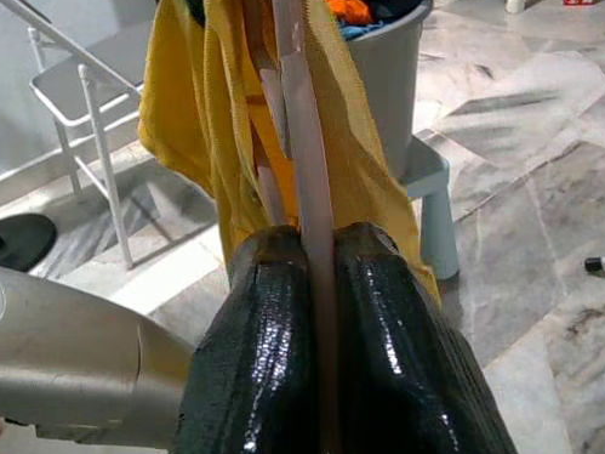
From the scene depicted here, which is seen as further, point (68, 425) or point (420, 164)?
point (420, 164)

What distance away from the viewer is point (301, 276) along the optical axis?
0.070 metres

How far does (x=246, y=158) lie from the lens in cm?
12.5

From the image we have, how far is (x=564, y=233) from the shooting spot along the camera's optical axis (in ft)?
3.506

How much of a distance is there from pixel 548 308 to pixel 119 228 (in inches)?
37.98

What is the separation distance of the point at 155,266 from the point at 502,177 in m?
0.900

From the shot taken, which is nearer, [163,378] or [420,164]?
[163,378]

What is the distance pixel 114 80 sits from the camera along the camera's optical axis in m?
1.009

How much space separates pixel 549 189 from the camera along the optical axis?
117.5 centimetres

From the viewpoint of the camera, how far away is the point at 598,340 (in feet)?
2.890

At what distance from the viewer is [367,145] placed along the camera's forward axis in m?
0.120

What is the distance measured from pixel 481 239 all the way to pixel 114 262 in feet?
2.968

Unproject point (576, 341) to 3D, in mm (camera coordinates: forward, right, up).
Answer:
(886, 502, -210)

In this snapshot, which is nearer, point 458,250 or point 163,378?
point 163,378

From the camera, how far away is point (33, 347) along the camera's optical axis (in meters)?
0.283

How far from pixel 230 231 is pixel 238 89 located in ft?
0.230

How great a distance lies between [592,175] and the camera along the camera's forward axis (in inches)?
46.67

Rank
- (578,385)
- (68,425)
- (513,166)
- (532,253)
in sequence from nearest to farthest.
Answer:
(68,425) → (578,385) → (532,253) → (513,166)

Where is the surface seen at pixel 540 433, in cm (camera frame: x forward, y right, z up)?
(78.8, 38.7, -33.7)

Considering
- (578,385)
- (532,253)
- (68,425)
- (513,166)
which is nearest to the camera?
(68,425)

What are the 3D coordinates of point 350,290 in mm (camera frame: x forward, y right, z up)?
(69, 7, -9)

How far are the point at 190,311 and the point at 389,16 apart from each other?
727 mm

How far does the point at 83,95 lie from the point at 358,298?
120.1 centimetres
